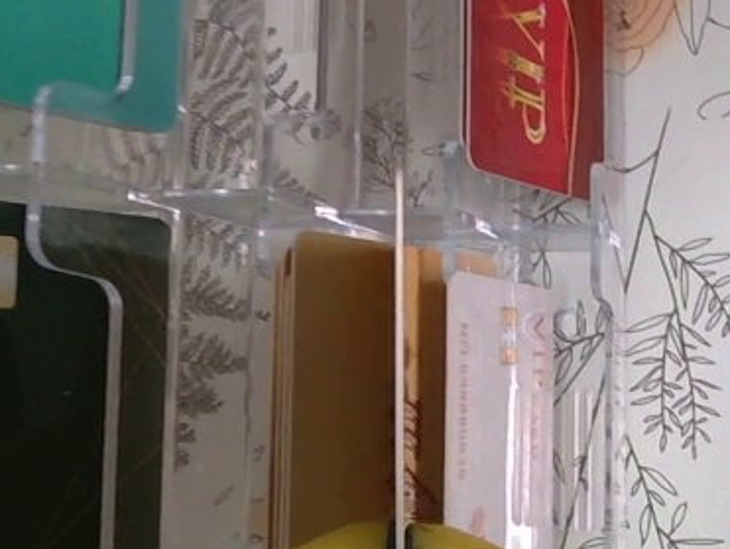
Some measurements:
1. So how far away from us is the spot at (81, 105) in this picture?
11.5 cm.
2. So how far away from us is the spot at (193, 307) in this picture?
20.6 cm.
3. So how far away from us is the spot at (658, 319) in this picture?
17.1 cm.
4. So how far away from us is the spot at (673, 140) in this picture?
17.3 cm.
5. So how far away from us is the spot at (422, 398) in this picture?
12.9 cm.
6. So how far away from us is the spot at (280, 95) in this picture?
20.4 cm.
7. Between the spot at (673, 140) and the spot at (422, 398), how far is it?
9.1 cm.
